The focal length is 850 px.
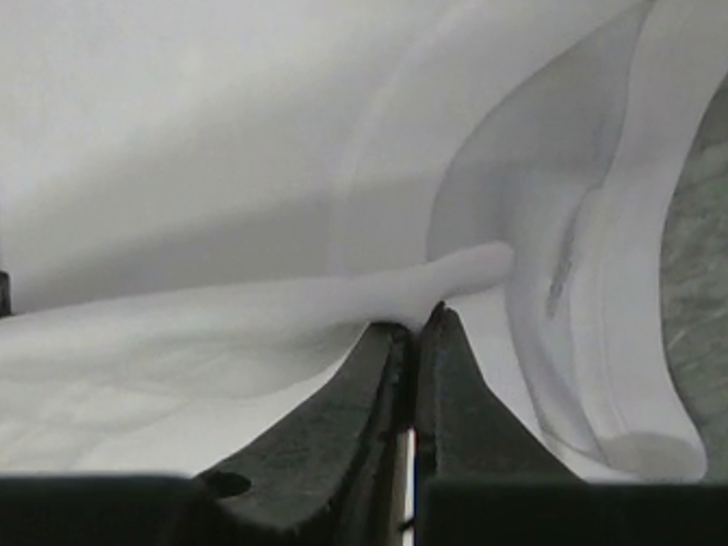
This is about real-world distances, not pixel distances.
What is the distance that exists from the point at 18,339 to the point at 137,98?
6.5 cm

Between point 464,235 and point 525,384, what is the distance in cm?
5.2

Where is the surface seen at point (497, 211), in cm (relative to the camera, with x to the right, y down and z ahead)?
(3.6, -1.7, 22.4)

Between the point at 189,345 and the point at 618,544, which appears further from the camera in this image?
the point at 189,345

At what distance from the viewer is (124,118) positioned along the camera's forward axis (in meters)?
0.21

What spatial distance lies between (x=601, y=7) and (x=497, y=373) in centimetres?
10.6

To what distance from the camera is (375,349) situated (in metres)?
0.12

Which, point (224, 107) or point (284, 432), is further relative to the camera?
point (224, 107)

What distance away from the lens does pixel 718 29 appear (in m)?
0.21

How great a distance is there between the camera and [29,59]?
20.0 cm

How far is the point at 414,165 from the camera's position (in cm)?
21.9

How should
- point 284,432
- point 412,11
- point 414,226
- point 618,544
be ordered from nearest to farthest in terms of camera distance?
point 618,544
point 284,432
point 412,11
point 414,226

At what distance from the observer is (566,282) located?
233 millimetres

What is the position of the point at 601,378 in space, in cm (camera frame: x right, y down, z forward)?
(7.0, 3.1, 24.9)

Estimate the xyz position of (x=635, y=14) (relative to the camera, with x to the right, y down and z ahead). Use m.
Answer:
(0.070, -0.067, 0.209)

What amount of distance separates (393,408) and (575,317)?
0.15 metres

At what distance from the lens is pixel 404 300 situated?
22.7cm

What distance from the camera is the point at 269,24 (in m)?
0.20

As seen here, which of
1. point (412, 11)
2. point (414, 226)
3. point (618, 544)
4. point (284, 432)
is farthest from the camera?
point (414, 226)

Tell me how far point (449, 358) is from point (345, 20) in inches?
4.55

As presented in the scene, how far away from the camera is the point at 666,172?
227mm

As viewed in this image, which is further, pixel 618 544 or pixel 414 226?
pixel 414 226

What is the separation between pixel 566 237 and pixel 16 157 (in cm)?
14.0
